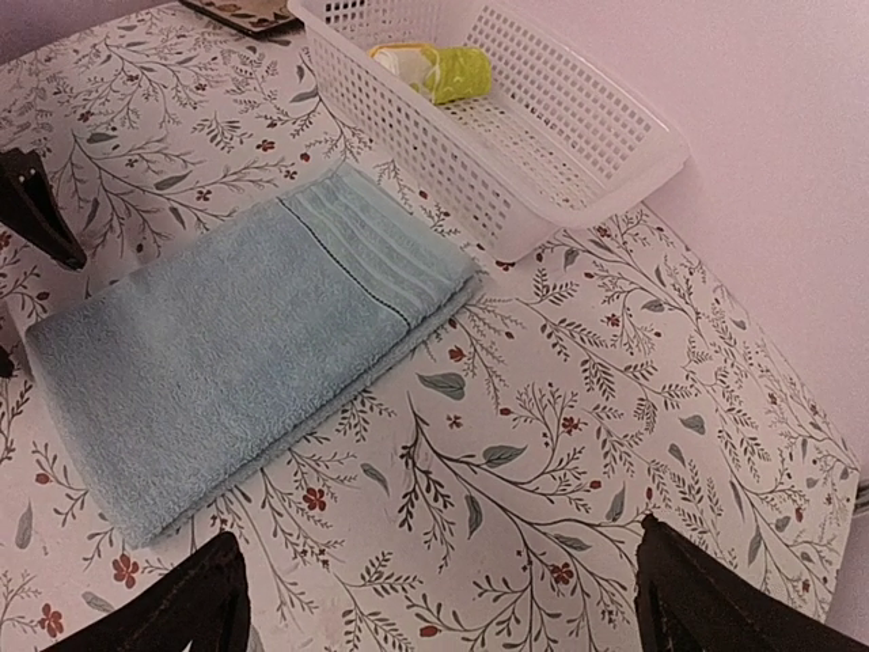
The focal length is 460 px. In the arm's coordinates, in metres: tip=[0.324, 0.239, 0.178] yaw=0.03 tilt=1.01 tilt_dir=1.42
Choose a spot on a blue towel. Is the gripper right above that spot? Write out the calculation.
Blue towel: at (197, 367)
Spot straight below the gripper: (362, 568)
Offset right in the picture: about -0.107 m
Offset up in the picture: about 0.105 m
Picture right, in the arm's axes = (cos(yaw), sin(yaw)) = (cos(0.03), sin(0.03)) = (1.000, 0.030)
Picture up, in the arm's axes = (-sin(yaw), cos(yaw)) = (-0.030, 1.000)
Move = offset right * picture right + offset up * picture up = -0.107 * (1.000, 0.030) + 0.105 * (-0.030, 1.000) = (-0.110, 0.102) m
New position = tip + move = (0.324, 0.239) + (-0.110, 0.102) = (0.214, 0.341) m
Distance to move = sqrt((-0.110)^2 + 0.102^2) = 0.150 m
Lined up (within 0.02 m)? 0.150 >= 0.02, so no
